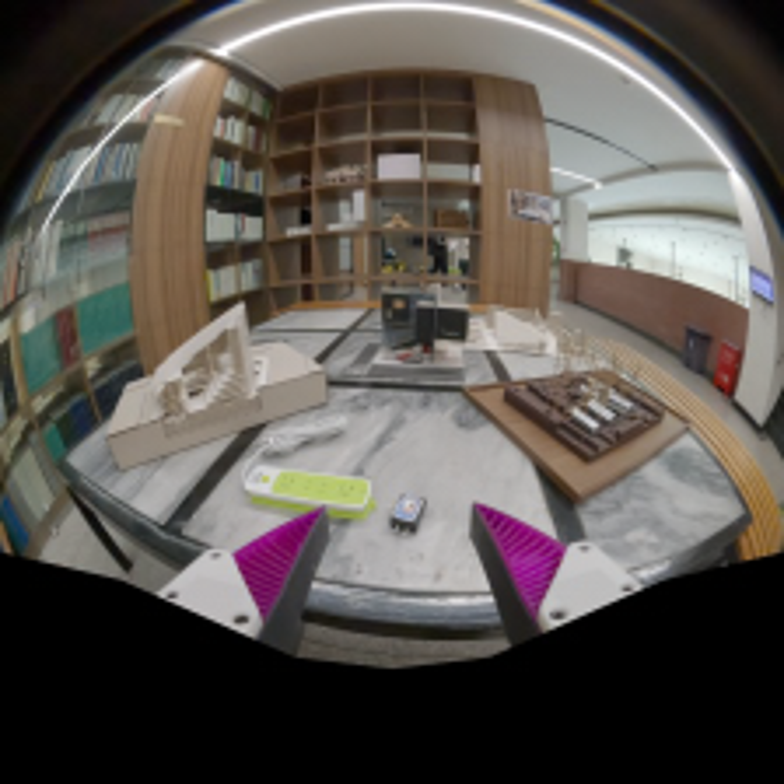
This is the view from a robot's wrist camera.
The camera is 13.5 in above the tabletop.
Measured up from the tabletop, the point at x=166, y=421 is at 3.1 in.
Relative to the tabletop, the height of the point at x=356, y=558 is 0.0 in.
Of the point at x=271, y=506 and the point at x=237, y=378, the point at x=237, y=378 is higher.
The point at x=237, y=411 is 1.9 in above the tabletop.
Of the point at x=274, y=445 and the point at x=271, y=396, the point at x=271, y=396 is higher.
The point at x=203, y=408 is 3.1 in above the tabletop.
